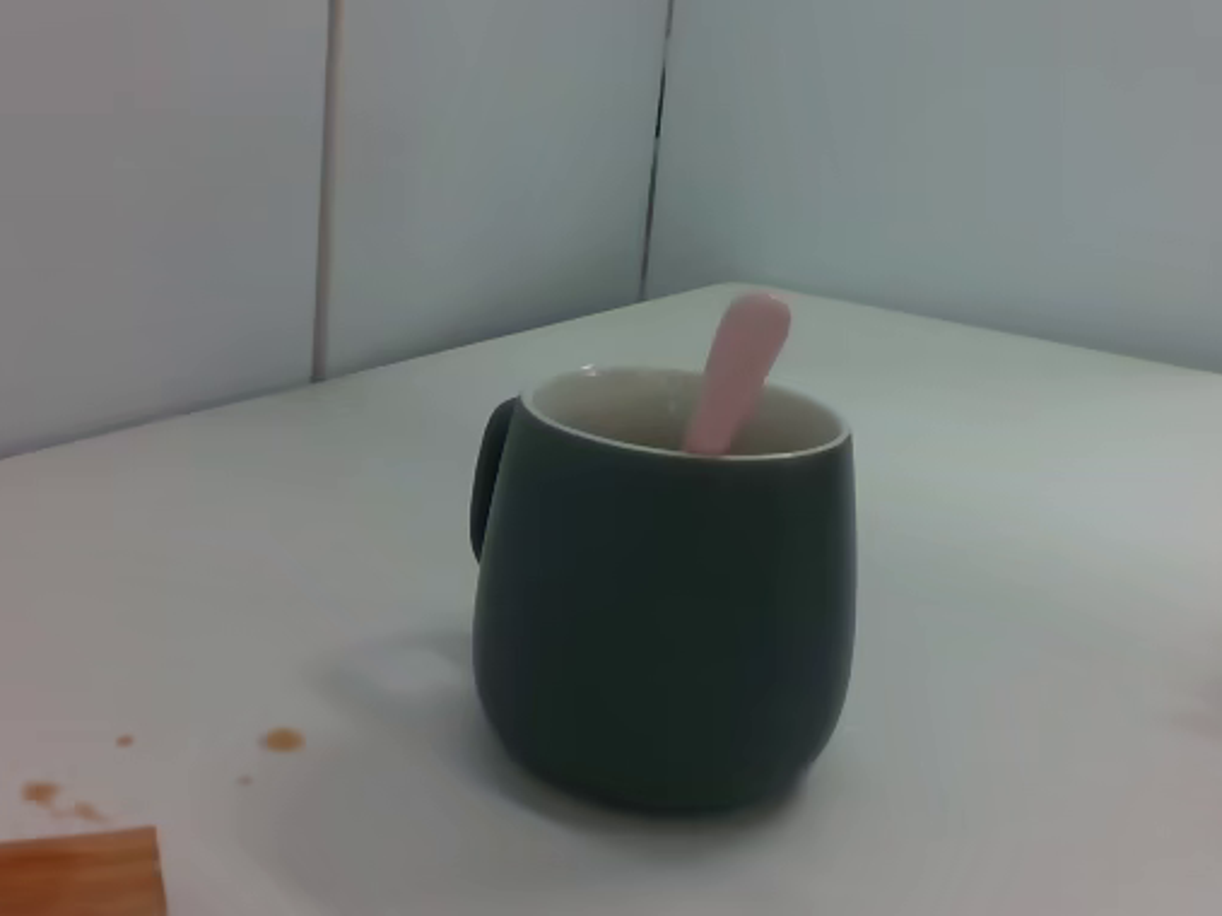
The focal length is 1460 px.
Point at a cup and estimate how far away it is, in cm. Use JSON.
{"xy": [664, 603], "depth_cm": 32.5}
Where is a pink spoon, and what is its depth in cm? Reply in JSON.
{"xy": [755, 326], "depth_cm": 36.9}
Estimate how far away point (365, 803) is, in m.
0.34
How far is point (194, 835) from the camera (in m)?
0.32
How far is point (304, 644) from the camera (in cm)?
41.4
